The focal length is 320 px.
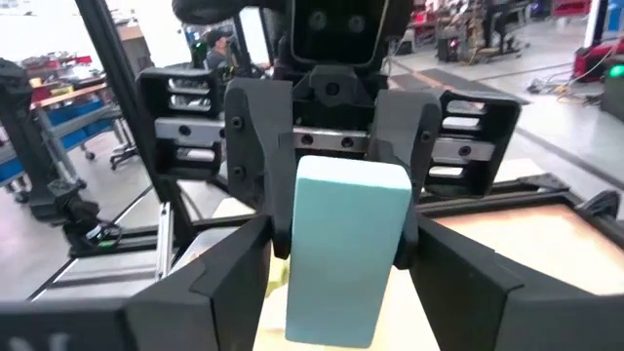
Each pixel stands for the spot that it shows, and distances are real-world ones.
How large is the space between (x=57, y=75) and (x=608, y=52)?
20.331 ft

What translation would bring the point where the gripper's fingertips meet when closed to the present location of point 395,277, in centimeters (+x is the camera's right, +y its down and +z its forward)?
(11.7, 14.1, 36.3)

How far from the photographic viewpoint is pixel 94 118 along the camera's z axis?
3525 mm

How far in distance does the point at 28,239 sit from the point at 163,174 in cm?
345.4

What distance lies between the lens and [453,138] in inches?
6.49

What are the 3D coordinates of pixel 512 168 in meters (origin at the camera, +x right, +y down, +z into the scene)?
(0.442, -0.008, 0.682)

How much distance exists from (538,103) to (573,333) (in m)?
4.25

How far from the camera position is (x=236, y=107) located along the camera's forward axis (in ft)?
0.46

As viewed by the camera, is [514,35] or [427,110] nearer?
[427,110]

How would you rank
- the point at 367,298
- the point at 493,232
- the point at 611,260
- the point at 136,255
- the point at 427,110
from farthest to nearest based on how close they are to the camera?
1. the point at 136,255
2. the point at 493,232
3. the point at 611,260
4. the point at 427,110
5. the point at 367,298

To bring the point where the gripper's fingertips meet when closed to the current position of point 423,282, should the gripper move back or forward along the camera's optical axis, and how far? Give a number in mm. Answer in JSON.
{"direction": "back", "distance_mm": 20}

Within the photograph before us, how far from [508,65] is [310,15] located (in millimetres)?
5925

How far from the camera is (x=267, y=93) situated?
0.14m

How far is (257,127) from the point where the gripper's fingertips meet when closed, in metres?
0.06

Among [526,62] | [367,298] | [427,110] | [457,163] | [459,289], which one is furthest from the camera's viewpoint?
[526,62]

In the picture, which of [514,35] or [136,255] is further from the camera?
[514,35]

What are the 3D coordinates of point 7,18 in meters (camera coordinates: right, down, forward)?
(-3.715, -1.879, 3.802)

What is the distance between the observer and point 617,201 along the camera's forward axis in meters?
0.50

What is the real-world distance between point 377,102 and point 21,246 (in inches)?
137.19

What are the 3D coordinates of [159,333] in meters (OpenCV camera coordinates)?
(-0.019, 0.021, 0.040)

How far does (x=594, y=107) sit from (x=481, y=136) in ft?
13.18

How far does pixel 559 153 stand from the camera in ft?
7.84

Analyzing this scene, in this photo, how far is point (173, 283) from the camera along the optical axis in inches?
2.36

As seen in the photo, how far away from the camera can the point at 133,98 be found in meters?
0.53

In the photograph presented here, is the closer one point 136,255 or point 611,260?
point 611,260

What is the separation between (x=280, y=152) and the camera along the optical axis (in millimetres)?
120

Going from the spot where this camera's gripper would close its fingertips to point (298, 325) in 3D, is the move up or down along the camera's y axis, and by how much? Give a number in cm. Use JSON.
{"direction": "down", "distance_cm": 3.1}
